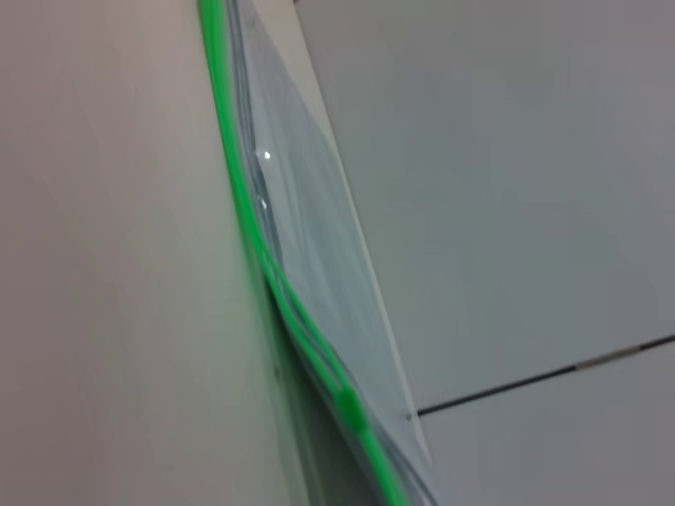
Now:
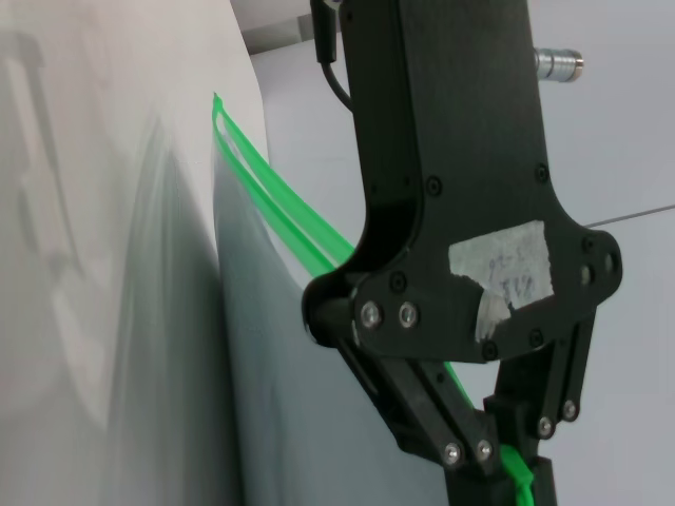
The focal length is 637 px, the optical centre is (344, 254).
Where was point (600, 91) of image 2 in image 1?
out of view
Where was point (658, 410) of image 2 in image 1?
[659, 35]
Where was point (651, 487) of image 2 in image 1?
[652, 101]
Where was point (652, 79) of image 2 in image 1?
out of view
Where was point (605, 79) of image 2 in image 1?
out of view
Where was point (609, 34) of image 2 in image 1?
out of view
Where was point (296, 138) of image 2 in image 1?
out of view
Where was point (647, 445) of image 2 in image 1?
[648, 67]
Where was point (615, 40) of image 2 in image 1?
out of view
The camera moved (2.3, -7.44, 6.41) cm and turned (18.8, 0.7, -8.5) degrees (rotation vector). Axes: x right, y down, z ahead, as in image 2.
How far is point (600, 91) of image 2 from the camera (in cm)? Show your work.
Match in image 1: out of view, so can't triangulate
Depth ≈ 61.4 cm
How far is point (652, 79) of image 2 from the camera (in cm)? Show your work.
Match in image 1: out of view, so can't triangulate
Depth ≈ 60.7 cm
